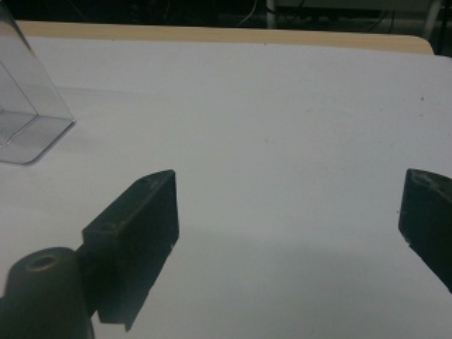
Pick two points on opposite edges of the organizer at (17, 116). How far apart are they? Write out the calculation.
True size ≈ 9.9 cm
Opposite edges: (18, 27), (18, 163)
Size in pixels = 163 - 27 = 136 px
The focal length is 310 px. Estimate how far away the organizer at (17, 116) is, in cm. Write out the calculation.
Distance = focal length × true size / size in pixels = 310 × 9.9 / 136 = 22.6 cm
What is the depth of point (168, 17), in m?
1.773
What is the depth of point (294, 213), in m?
0.194
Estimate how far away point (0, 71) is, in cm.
20.7
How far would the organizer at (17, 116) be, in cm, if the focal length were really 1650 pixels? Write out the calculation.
Distance = focal length × true size / size in pixels = 1650 × 9.9 / 136 = 120.1 cm
